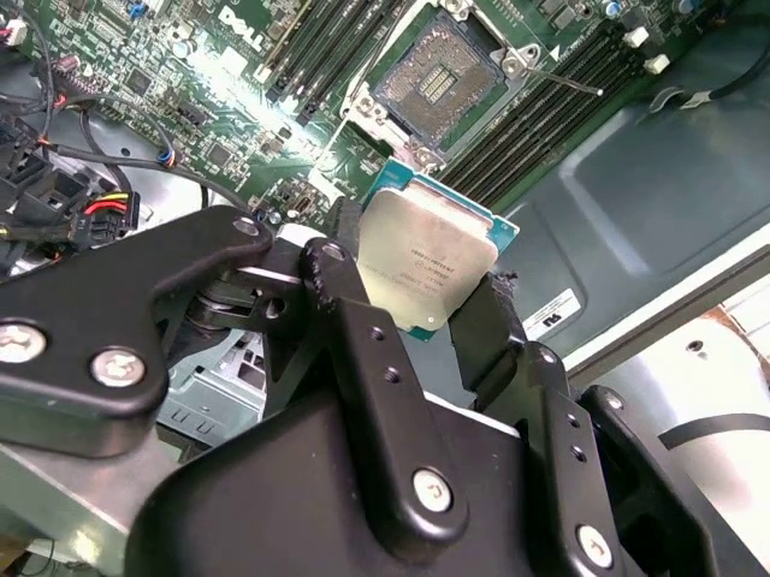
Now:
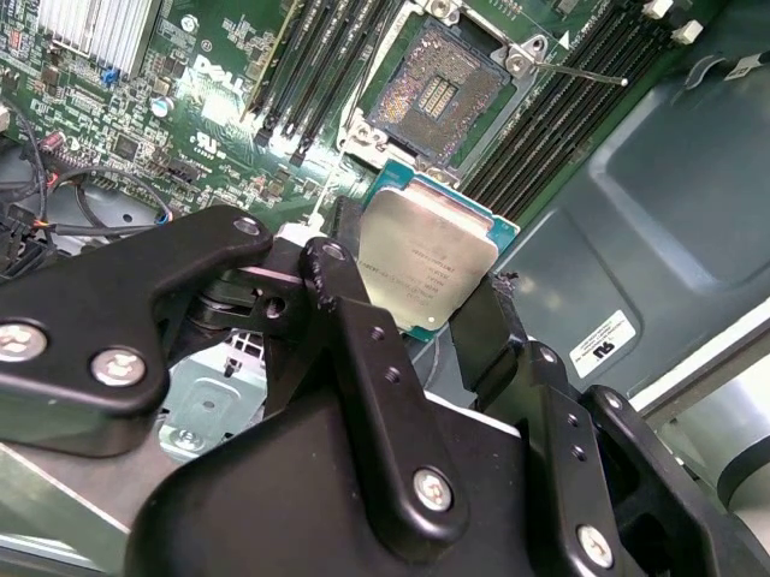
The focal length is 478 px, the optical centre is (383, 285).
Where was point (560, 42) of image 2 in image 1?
[550, 54]
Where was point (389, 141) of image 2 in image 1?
[388, 116]
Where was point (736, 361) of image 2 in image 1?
[656, 330]
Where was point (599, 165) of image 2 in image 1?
[569, 168]
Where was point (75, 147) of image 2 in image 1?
[88, 73]
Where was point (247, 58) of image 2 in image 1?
[270, 17]
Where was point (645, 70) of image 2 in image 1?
[618, 91]
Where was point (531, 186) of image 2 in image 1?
[507, 179]
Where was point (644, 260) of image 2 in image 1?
[595, 249]
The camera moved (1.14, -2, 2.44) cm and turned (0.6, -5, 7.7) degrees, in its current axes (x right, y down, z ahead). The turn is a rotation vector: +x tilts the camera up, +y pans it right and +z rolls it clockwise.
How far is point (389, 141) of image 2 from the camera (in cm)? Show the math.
Same point in image 1: (388, 116)
Lens distortion: small
Without the rotation = (388, 116) rotated by (-0.6, 5, -7.7) degrees = (407, 119)
Disparity in y = 119 - 141 = -22 px
Pixels from centre = 119 - 285 = -166 px
Depth = (focal length * move down - pixels from centre * move ahead) / disparity = (478 * (-2) - (-166) * 2.44) / (-22) = (-956 - (-405.04)) / (-22) = -550.96 / (-22) = 25.0 cm
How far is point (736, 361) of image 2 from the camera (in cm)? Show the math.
Same point in image 1: (656, 330)
Lens distortion: small
Without the rotation = (656, 330) rotated by (-0.6, 5, -7.7) degrees = (719, 296)
Disparity in y = 296 - 361 = -65 px
Pixels from centre = 296 - 285 = 11 px
Depth = (focal length * move down - pixels from centre * move ahead) / disparity = (478 * (-2) - 11 * 2.44) / (-65) = (-956 - 26.84) / (-65) = -982.84 / (-65) = 15.1 cm
